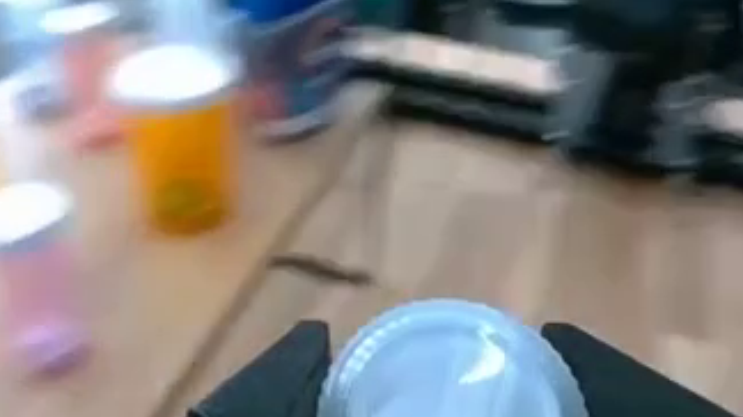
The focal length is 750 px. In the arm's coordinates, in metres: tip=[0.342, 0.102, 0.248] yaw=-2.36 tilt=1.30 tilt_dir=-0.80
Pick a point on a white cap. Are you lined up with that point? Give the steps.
White cap: pixel (175, 76)
Going straight down, the gripper lands: below the image
Gap right in the image ~ -0.088 m
Gap up in the image ~ 0.189 m
Image right, in the arm's axes = (cos(yaw), sin(yaw)) = (cos(-2.36), sin(-2.36)) = (-0.710, -0.704)
Image up, in the arm's axes = (-sin(yaw), cos(yaw)) = (0.704, -0.710)
Move = gap right * image right + gap up * image up = -0.088 * (-0.710, -0.704) + 0.189 * (0.704, -0.710) = (0.196, -0.072) m
Goal = tip + move = (0.342, 0.102) + (0.196, -0.072) = (0.538, 0.030) m
Length of the move = sqrt(0.196**2 + (-0.072)**2) = 0.209 m
Lined up (within 0.02 m)? 0.209 >= 0.02, so no
